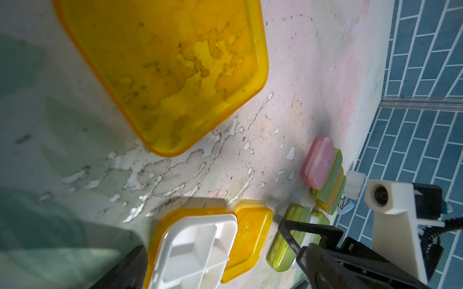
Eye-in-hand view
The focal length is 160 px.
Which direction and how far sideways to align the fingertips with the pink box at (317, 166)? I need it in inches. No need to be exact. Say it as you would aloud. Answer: Five inches to the right
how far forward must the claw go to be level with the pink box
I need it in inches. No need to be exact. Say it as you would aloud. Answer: Six inches
